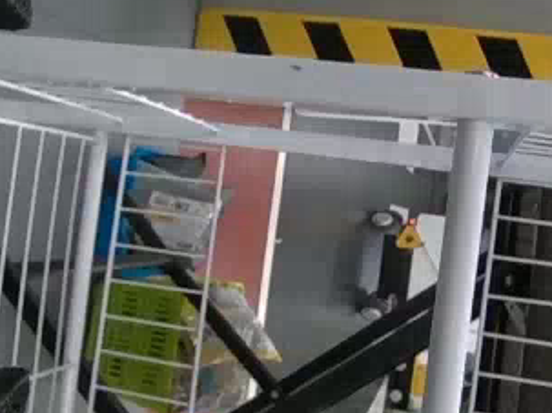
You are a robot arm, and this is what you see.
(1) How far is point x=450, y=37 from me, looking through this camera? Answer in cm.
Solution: From where the picture was taken, point x=450, y=37 is about 148.5 centimeters away.
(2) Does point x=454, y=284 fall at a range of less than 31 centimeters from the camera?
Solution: yep
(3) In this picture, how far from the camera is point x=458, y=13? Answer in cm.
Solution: Looking through the camera, point x=458, y=13 is about 147.8 centimeters away.
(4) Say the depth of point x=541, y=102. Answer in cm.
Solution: Measured from the camera, point x=541, y=102 is 21.9 centimeters away.
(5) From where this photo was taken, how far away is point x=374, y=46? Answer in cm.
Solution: From the lens, point x=374, y=46 is about 152.6 centimeters away.
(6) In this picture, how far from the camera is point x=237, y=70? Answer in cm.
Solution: Point x=237, y=70 is at a depth of 24.7 centimeters.
